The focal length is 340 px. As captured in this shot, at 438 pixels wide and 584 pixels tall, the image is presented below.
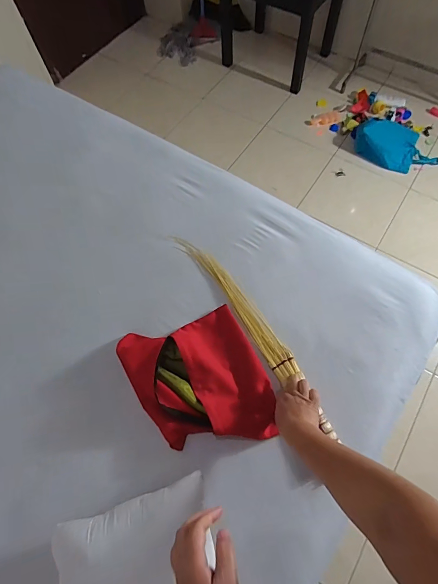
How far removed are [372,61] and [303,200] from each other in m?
0.922

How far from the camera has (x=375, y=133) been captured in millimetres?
1646

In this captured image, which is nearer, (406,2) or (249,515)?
(249,515)

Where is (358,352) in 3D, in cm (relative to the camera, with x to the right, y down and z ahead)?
(28.8, 12.5, 69.3)

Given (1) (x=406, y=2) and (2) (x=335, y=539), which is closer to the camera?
(2) (x=335, y=539)

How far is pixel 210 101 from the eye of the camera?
1.866 metres

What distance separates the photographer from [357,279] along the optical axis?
2.544 feet

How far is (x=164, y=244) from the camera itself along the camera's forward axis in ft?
2.730

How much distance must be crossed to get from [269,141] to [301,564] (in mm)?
1643

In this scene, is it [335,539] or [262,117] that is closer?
[335,539]

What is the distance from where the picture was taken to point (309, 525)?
59.3 cm

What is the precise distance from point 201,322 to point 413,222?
1.334 metres

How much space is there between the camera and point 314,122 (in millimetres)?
1772

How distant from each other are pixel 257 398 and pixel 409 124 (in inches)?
69.20

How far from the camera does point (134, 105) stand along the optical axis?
1892mm

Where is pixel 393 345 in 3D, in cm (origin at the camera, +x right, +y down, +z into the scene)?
(37.2, 11.4, 71.2)

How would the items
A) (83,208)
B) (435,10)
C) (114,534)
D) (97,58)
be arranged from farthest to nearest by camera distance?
(97,58) → (435,10) → (83,208) → (114,534)

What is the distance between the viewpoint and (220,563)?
0.349 meters

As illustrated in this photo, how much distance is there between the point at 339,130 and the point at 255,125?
1.382 feet

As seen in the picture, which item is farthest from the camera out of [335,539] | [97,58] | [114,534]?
[97,58]

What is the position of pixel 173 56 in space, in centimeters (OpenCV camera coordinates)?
(-25.6, -134.3, 201.6)

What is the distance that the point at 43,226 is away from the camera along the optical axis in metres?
0.780

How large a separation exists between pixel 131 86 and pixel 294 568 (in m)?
2.208
